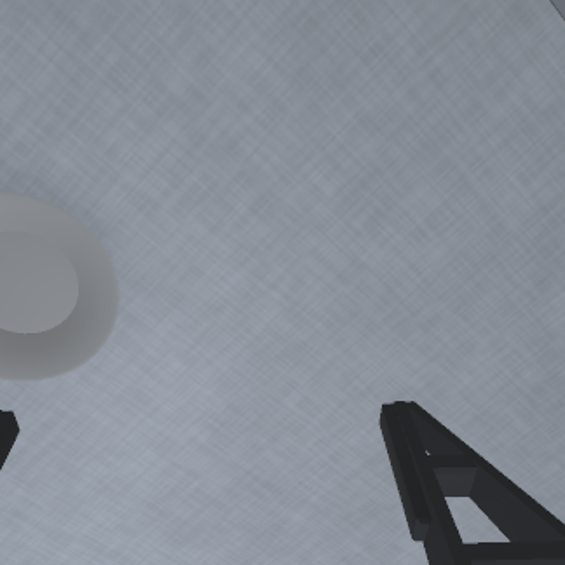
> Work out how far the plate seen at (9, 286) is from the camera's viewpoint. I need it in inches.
Somewhere near 13.1 inches.
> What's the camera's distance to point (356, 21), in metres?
It's about 0.284 metres away.
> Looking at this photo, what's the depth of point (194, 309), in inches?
14.2 inches or so.
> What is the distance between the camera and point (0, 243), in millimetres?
Maybe 318 millimetres.
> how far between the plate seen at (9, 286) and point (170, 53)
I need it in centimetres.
Around 19.6 centimetres.
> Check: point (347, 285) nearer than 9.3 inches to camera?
No.
